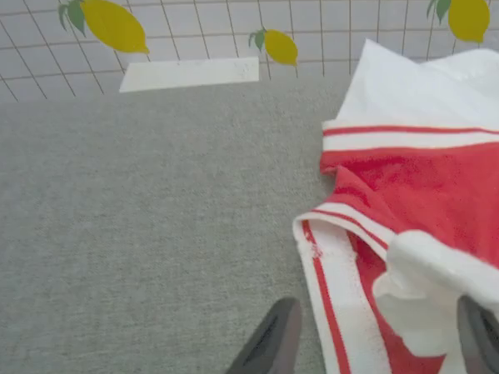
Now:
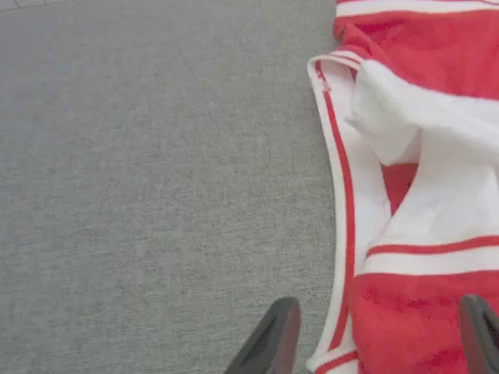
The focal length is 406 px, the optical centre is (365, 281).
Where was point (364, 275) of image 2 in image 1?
out of view
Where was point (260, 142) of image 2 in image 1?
[231, 318]
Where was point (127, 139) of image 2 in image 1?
[56, 311]
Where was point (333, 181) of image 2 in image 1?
out of view
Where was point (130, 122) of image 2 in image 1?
[63, 284]
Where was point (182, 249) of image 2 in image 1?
out of view
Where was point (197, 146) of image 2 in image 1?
[149, 323]
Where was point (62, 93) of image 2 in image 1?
out of view
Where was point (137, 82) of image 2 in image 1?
[78, 226]
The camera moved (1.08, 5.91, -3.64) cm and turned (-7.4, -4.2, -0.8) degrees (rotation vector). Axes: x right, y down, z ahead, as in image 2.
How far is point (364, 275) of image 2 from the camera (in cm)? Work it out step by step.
Same point in image 1: out of view, so can't triangulate
Depth ≈ 13.8 cm
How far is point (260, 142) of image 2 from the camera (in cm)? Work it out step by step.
Same point in image 1: (231, 318)
Lens distortion: small
Without the rotation = (231, 318) rotated by (7.4, 4.2, 0.8) degrees = (264, 264)
Parallax in y = 264 - 142 = 122 px
Pixels from centre = 264 - 281 = -17 px
Depth = (focal length × move down - pixels from centre × move ahead) / parallax = (406 × 5.91 - (-17) × (-3.64)) / 122 = (2399.46 - 61.88) / 122 = 2337.58 / 122 = 19.2 cm
